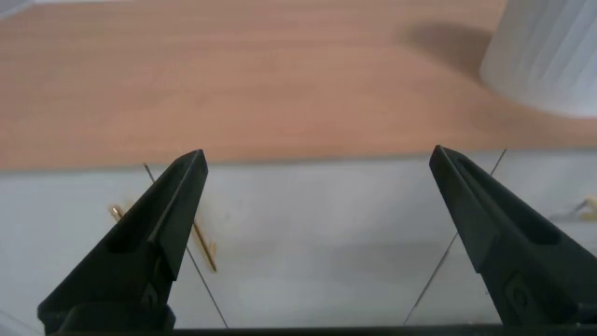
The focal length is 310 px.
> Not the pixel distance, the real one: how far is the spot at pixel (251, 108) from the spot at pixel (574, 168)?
0.367 m.
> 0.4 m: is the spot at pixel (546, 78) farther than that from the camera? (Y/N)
N.
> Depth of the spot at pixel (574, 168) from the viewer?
0.334 m.
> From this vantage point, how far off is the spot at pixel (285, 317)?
0.661 m.
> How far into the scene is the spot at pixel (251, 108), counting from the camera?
0.313 m.
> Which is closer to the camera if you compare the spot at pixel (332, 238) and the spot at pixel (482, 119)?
The spot at pixel (482, 119).
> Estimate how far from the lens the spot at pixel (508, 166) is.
0.324 m.
